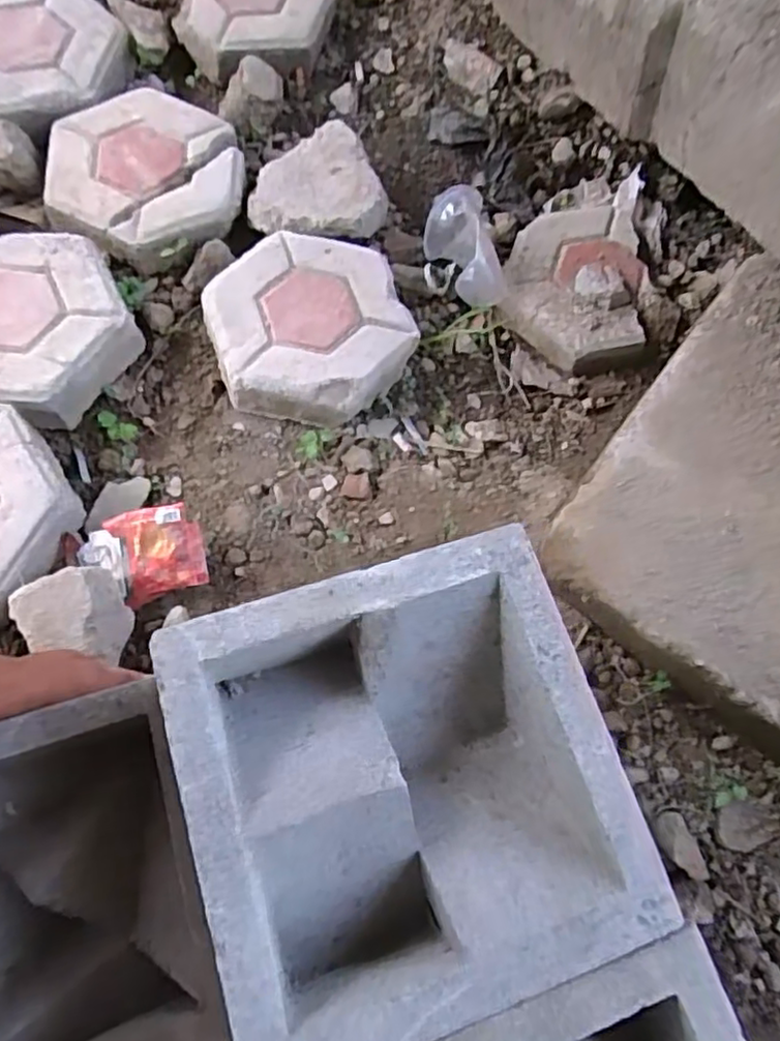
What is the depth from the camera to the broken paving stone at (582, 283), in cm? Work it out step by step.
Edges: (582, 183), (580, 375)
Physical span across the view ~ 22.3 cm
Apparent span = sqrt((582 - 580)**2 + (375 - 183)**2) = 192 px
Focal length ~ 680 px
Distance = focal length * physical span / apparent span = 680 * 22.3 / 192 = 79.0 cm
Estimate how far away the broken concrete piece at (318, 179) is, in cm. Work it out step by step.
Edges: (247, 201), (388, 201)
Physical span across the view ~ 16.0 cm
Apparent span = 388 - 247 = 141 px
Distance = focal length * physical span / apparent span = 680 * 16.0 / 141 = 77.2 cm
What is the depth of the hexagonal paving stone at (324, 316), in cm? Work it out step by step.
Edges: (205, 328), (419, 329)
Physical span across the view ~ 22.5 cm
Apparent span = sqrt((419 - 205)**2 + (329 - 328)**2) = 214 px
Distance = focal length * physical span / apparent span = 680 * 22.5 / 214 = 71.5 cm
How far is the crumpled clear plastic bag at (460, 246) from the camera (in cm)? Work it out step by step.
Edges: (451, 186), (486, 309)
Physical span across the view ~ 14.1 cm
Apparent span = sqrt((486 - 451)**2 + (309 - 186)**2) = 128 px
Distance = focal length * physical span / apparent span = 680 * 14.1 / 128 = 74.9 cm
